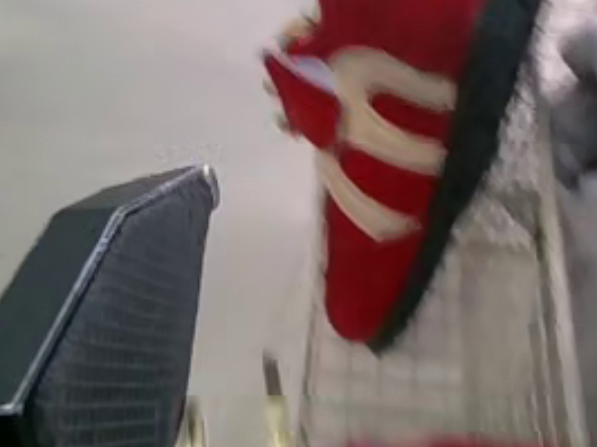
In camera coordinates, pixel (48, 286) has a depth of 0.08 m.
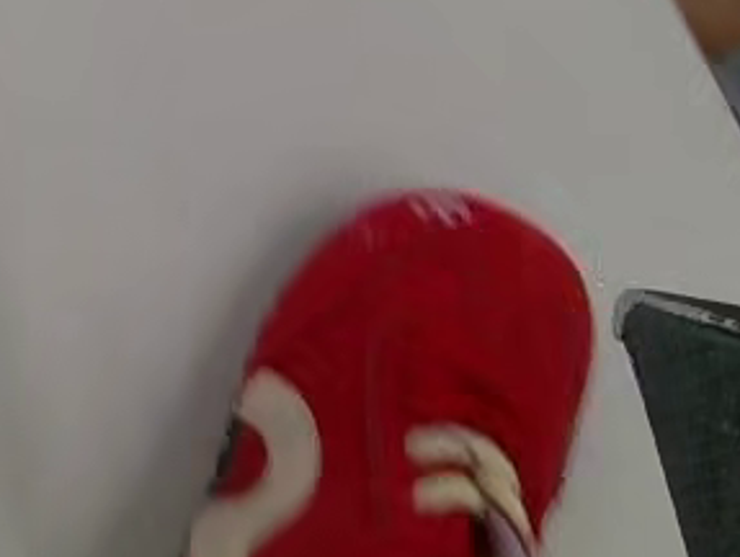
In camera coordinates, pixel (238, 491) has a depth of 0.18 m.
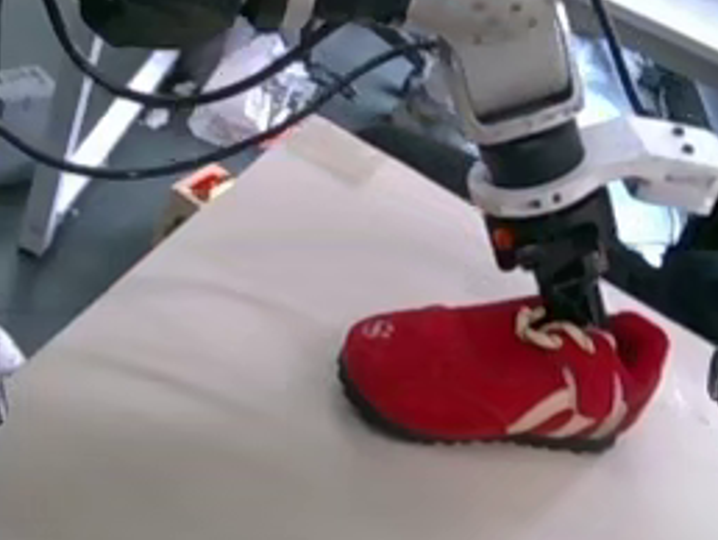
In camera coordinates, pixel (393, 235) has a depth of 0.64 m.
